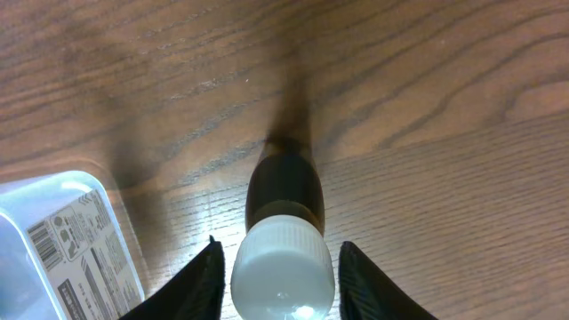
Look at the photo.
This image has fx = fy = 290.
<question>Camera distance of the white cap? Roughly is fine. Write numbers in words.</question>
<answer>eight centimetres</answer>
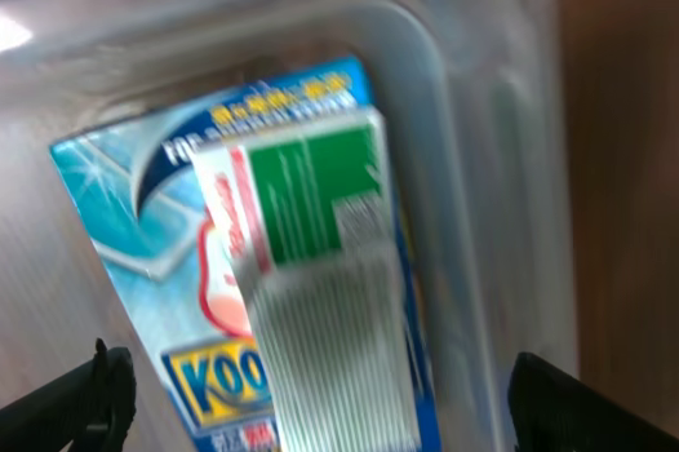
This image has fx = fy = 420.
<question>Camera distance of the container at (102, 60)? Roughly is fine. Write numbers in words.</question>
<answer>fifteen centimetres</answer>
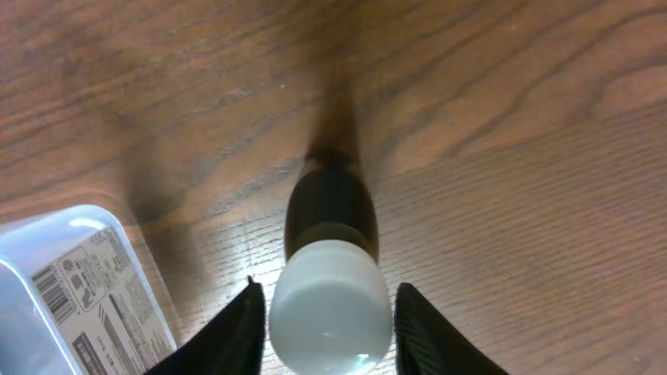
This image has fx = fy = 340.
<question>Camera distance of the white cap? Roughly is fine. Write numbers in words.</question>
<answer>eight centimetres</answer>
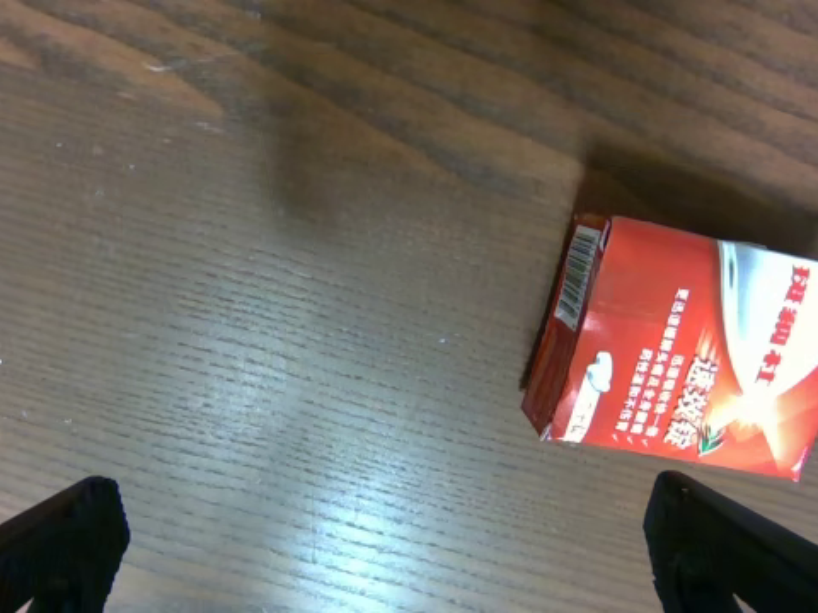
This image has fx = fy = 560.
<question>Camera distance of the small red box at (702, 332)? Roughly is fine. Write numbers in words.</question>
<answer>sixteen centimetres</answer>
